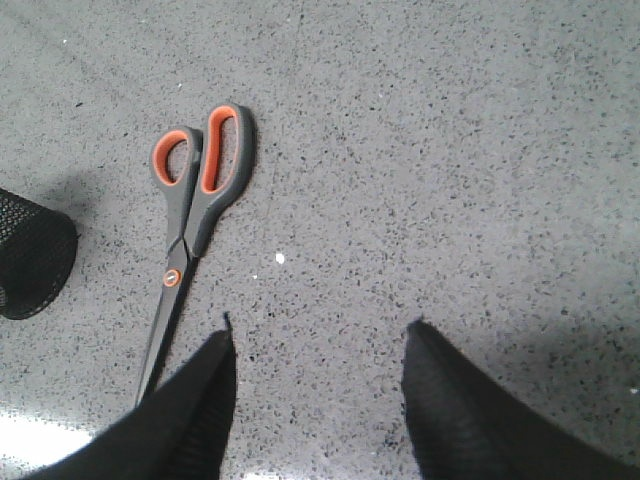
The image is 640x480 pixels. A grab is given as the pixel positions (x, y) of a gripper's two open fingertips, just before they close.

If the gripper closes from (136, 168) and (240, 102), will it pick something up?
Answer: No

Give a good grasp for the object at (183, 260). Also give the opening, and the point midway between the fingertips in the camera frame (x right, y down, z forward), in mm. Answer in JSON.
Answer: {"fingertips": [[148, 187], [261, 154]], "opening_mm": 89, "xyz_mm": [-80, -38, 323]}

